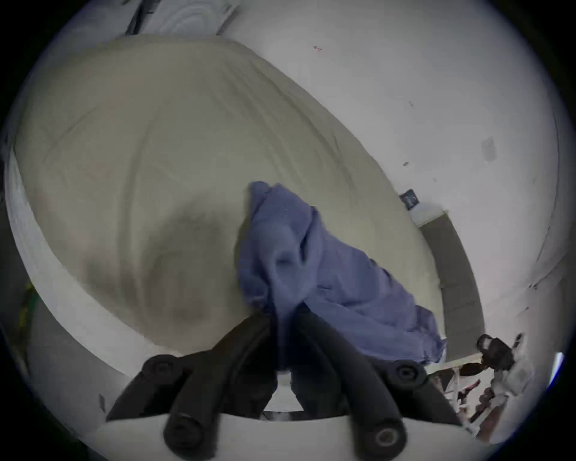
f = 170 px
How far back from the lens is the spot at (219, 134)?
161 millimetres.
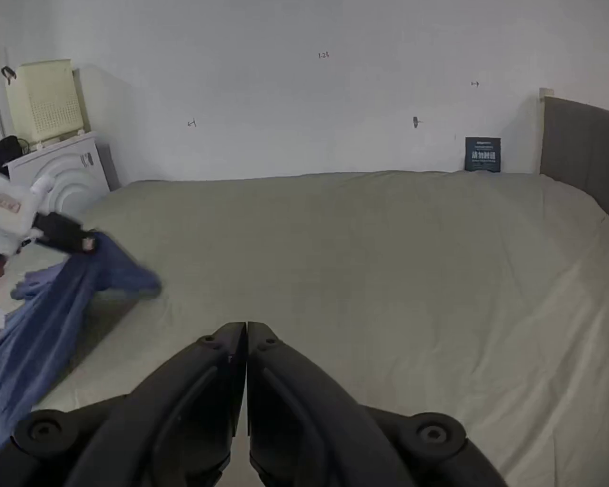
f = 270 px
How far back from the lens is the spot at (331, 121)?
997 millimetres.
